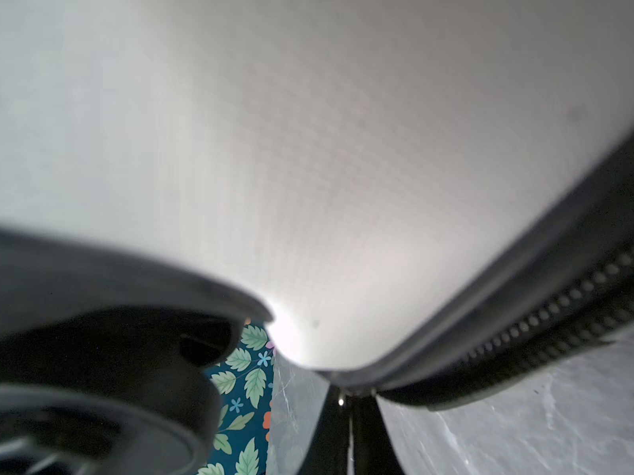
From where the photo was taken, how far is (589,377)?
117 mm

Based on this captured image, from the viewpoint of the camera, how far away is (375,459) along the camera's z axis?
0.187ft

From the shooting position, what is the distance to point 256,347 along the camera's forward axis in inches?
27.13

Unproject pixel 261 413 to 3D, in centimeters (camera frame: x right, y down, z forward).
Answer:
(-12.5, 38.8, 65.8)

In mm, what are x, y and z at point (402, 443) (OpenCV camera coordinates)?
(75, 166, 226)

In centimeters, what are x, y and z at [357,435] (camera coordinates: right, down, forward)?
(1.0, 4.4, 6.3)

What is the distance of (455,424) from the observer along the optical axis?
181mm

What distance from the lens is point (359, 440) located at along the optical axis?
0.062 meters

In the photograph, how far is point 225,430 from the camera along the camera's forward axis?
0.628m

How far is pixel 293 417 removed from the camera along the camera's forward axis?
46.9 centimetres

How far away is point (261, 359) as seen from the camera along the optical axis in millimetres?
686

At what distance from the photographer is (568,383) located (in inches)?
4.89

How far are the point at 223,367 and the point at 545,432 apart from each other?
0.646 m

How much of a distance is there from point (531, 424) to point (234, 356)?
2.086ft

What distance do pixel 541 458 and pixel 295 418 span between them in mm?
399
